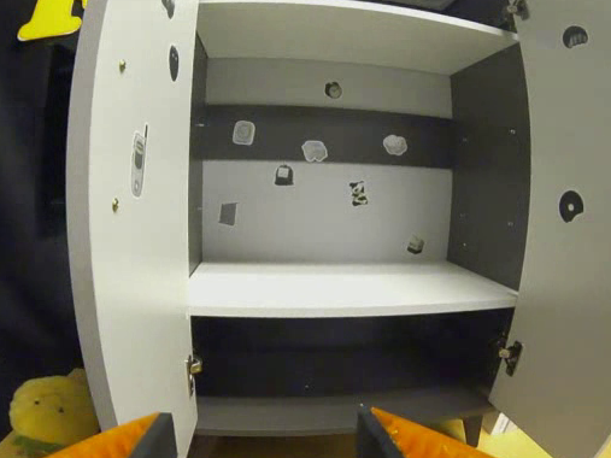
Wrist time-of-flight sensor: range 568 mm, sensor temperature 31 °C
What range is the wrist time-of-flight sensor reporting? The wrist time-of-flight sensor reports a range of 568 mm.
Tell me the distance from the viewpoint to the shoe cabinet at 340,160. 74.2 cm or so.
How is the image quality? Slightly soft, with wide-angle distortion
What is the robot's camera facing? It is facing an open white and dark grey cabinet with stickers inside it and on its doors.
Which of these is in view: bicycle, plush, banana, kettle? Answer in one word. Plush
